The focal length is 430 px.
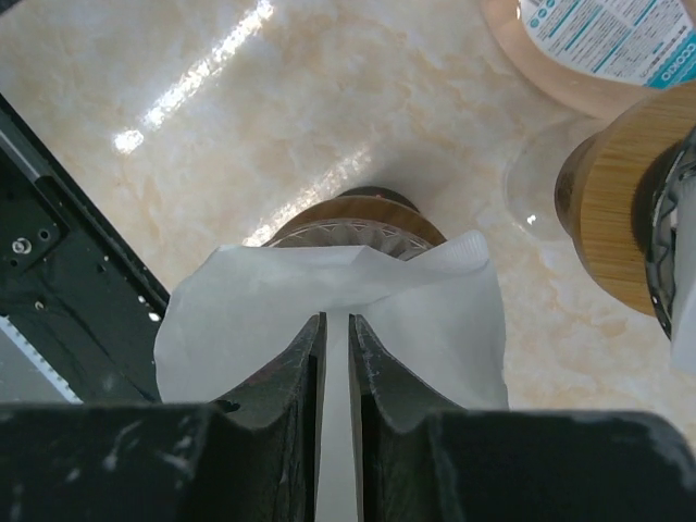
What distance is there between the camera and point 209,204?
1.112ft

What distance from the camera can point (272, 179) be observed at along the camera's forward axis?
12.98 inches

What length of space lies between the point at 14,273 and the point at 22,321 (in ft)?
0.145

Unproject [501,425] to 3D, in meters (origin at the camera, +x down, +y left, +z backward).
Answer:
(0.013, -0.012, -0.033)

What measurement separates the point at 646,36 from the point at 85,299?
44.4 cm

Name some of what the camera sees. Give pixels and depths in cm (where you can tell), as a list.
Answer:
- coffee filter [240,305]: 12.8 cm
- wooden-lidded jar [614,185]: 17.1 cm
- dripper [353,218]

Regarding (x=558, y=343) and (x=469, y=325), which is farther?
(x=558, y=343)

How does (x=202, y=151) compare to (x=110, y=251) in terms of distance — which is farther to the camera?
(x=110, y=251)

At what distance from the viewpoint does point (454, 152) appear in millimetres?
312

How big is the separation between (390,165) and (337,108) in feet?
0.189

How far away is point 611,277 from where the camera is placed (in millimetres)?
181

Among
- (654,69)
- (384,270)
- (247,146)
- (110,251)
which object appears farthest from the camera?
(110,251)

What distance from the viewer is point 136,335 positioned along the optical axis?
14.51 inches

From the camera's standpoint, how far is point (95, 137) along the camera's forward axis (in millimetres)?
334

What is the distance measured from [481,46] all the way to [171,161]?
0.805 feet

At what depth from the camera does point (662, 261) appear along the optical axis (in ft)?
0.395

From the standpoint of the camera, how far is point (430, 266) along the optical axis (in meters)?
0.127

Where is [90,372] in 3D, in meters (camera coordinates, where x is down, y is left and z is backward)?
(0.096, 0.229, -0.376)
